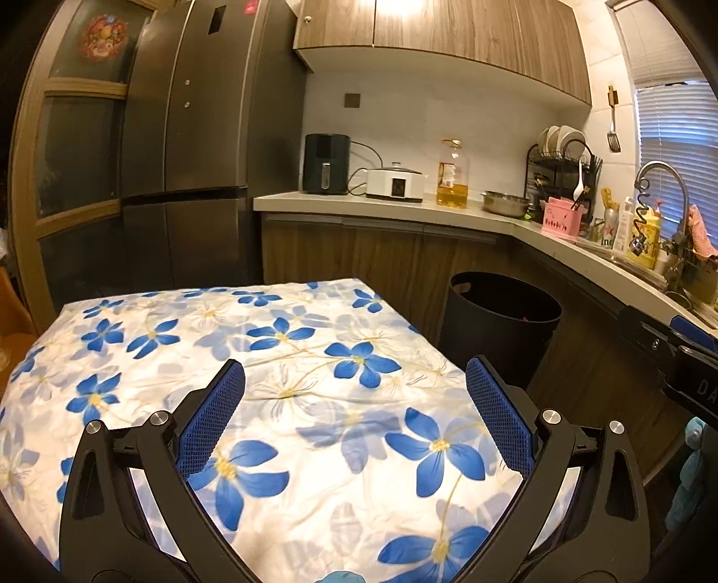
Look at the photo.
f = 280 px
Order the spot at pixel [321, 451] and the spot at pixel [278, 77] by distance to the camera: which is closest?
the spot at pixel [321, 451]

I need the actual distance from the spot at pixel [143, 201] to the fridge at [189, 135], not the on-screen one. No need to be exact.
37 cm

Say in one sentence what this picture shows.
It shows a kitchen seen from above an open gripper, with a flower-patterned cloth in front and a counter of appliances and dishes behind.

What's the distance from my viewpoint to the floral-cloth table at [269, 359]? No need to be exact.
33 cm

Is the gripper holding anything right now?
No, its two jaws are open with nothing between them.

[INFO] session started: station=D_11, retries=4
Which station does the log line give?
The log line gives the station as D_11.

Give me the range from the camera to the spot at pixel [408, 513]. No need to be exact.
17 cm

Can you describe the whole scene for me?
A white cloth printed with blue flowers covers the surface in the foreground, under the open jaws of a black gripper. Behind it are a tall grey fridge, a black bin and a light counter with kitchen appliances, a jar of amber liquid and a dish rack. A sink with a curved tap sits on the right beneath a window with blinds.

